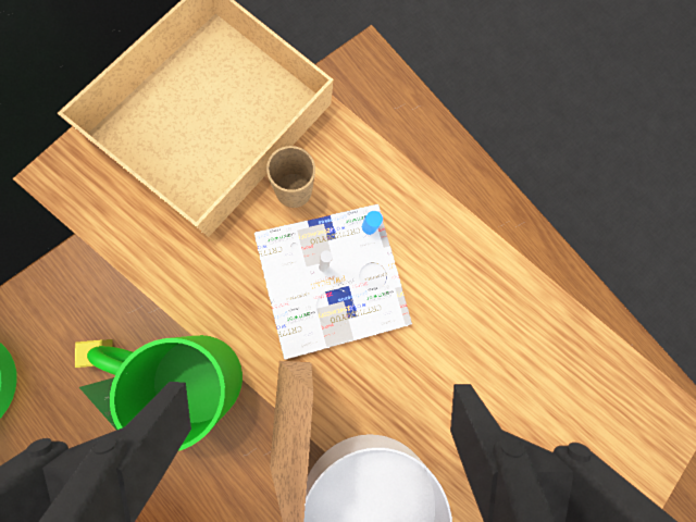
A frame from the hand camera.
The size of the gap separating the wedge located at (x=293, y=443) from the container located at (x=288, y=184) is 0.14 meters.
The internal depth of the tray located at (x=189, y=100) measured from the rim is 0.04 meters.
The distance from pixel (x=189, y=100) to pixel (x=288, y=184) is 0.13 meters.
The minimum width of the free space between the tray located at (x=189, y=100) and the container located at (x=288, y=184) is 0.01 meters.
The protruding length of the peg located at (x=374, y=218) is 0.03 meters.
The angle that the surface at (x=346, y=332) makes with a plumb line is 89°.
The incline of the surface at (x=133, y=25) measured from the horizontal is 90°.
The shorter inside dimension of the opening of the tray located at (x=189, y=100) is 0.15 meters.
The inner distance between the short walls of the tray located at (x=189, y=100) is 0.18 meters.
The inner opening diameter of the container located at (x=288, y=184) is 0.04 meters.
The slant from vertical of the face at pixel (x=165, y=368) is 89°.
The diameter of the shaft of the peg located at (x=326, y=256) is 0.01 meters.
